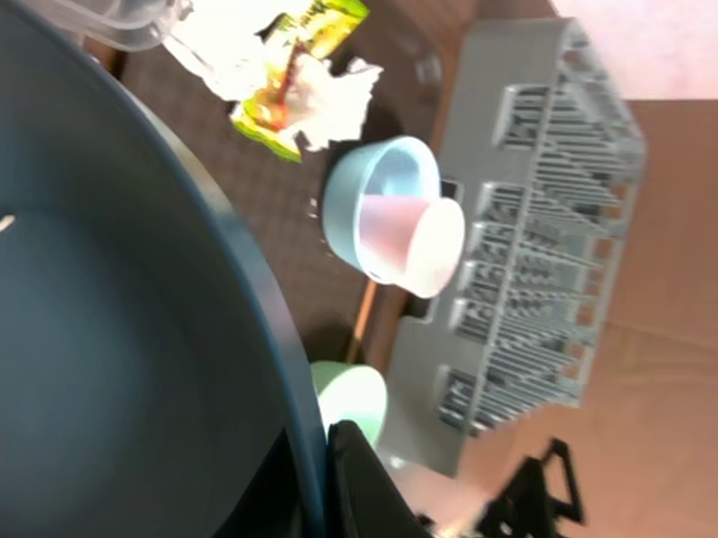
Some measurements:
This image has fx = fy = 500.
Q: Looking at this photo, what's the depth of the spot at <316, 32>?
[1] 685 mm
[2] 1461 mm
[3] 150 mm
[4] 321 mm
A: 4
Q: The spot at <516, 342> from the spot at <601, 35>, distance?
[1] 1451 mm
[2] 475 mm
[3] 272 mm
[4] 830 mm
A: 2
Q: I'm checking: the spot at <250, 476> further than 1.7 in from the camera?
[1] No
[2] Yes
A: 2
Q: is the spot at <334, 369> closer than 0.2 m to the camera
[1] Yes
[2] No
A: 2
